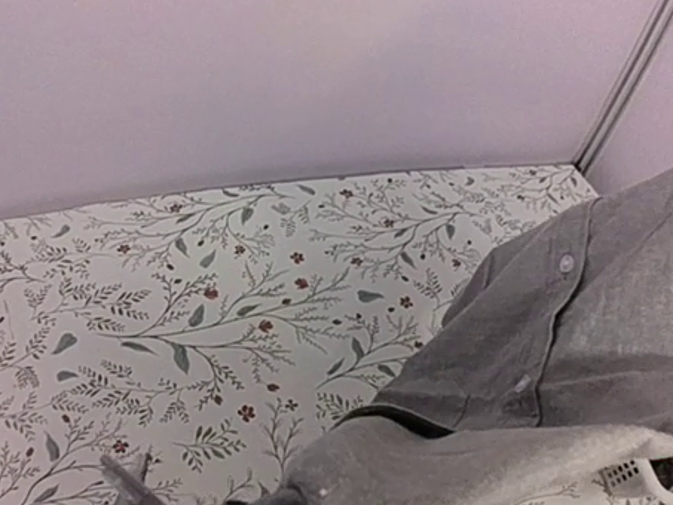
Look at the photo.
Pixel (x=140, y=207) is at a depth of 62.6 cm.
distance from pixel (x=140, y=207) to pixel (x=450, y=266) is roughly 41.4 cm
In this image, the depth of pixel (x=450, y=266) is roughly 65.5 cm.
